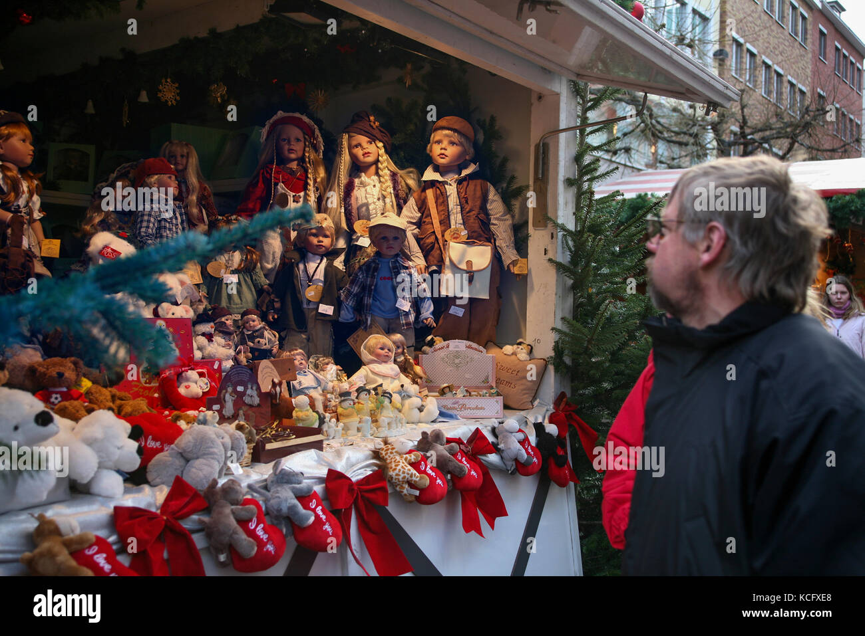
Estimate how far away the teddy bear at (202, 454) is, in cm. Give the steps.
Endpoints: (155, 486), (225, 425)
True span ≈ 33.6 cm
Span in the image = √((225 - 155)² + (486 - 425)²) = 93 px
Focal length ≈ 700 px
Distance from the camera = focal length · true span / span in the image = 700 · 33.6 / 93 = 252.9 cm
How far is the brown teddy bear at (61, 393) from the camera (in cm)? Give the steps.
Endpoints: (57, 357), (75, 421)
True span ≈ 24.2 cm
Span in the image = √((75 - 57)² + (421 - 357)²) = 66 px
Distance from the camera = focal length · true span / span in the image = 700 · 24.2 / 66 = 256.7 cm
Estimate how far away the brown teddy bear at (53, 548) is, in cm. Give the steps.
Endpoints: (36, 515), (94, 575)
True span ≈ 22.4 cm
Span in the image = √((94 - 36)² + (575 - 515)²) = 83 px
Distance from the camera = focal length · true span / span in the image = 700 · 22.4 / 83 = 188.9 cm
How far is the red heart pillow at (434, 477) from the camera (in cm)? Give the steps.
Endpoints: (423, 455), (423, 505)
True span ≈ 22.6 cm
Span in the image = 505 - 455 = 50 px
Distance from the camera = focal length · true span / span in the image = 700 · 22.6 / 50 = 316.4 cm
